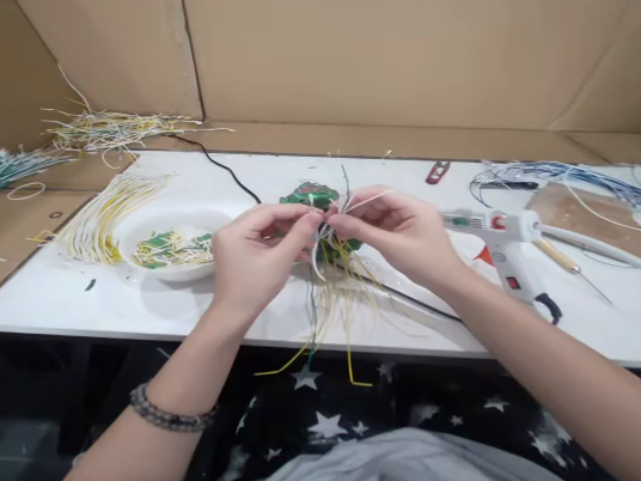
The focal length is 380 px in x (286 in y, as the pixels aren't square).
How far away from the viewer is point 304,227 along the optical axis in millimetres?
297

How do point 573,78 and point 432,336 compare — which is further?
point 573,78

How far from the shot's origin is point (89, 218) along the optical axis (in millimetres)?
428

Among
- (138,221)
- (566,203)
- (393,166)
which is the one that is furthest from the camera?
(393,166)

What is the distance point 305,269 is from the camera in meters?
0.399

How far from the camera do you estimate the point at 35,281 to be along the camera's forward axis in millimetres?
363

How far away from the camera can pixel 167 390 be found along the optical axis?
27.6 centimetres

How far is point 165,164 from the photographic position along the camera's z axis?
0.566m

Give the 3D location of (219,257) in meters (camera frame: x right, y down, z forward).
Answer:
(-0.078, 0.017, 0.288)

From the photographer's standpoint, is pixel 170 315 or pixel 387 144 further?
pixel 387 144

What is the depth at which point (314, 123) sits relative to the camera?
739 mm

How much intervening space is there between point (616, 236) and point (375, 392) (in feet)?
1.184

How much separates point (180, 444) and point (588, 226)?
1.659 feet

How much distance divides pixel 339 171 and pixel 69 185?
0.394 metres

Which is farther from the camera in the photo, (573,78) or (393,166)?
(573,78)

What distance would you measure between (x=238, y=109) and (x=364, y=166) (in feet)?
1.077

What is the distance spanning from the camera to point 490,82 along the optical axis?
0.689 metres

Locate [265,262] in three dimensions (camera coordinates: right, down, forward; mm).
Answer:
(-41, 21, 284)

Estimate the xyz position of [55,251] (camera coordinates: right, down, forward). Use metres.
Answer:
(-0.282, 0.016, 0.386)

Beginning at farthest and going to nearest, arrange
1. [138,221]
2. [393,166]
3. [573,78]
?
[573,78], [393,166], [138,221]

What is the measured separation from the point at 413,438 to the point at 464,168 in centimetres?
46.9

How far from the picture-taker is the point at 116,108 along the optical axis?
0.684 metres

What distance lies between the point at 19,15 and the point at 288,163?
558 mm
